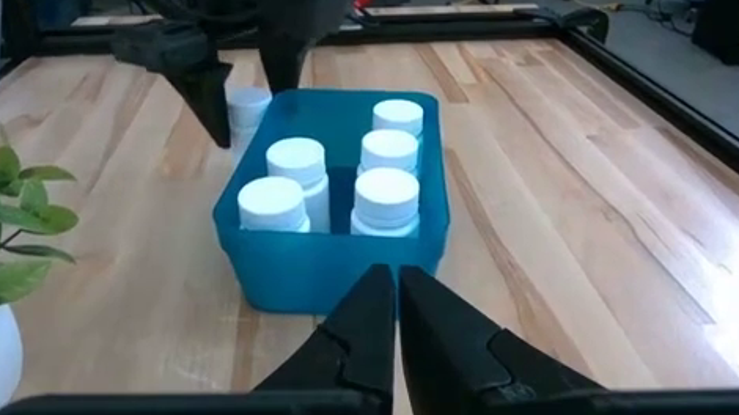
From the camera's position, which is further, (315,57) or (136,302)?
(315,57)

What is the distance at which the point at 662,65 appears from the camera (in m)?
3.027

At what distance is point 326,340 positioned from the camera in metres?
0.071

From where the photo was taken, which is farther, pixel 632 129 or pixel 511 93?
pixel 511 93

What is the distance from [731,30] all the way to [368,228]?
363.2 centimetres

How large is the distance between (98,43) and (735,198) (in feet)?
2.407

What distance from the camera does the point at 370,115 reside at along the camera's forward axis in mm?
412

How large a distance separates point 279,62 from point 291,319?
0.220 m

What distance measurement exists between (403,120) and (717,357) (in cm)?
23.2

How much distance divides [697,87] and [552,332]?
3080mm

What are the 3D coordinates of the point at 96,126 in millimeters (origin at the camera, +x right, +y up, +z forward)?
(-272, 81, 498)

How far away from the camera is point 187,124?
504 millimetres

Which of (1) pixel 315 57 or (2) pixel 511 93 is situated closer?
(2) pixel 511 93

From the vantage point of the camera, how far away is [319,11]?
1.060 ft

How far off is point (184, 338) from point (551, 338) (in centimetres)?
20.8

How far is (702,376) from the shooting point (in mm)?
271

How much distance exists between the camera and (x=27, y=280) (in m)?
0.184

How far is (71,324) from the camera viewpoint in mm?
293

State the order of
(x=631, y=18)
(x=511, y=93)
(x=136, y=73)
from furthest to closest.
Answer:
(x=631, y=18) > (x=136, y=73) > (x=511, y=93)

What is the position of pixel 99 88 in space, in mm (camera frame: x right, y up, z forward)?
(-311, 137, 575)

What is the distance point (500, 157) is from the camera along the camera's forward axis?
45.7 cm

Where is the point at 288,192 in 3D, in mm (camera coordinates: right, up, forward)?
(-45, 8, 281)

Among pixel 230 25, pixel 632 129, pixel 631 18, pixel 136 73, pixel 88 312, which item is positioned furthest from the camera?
pixel 631 18
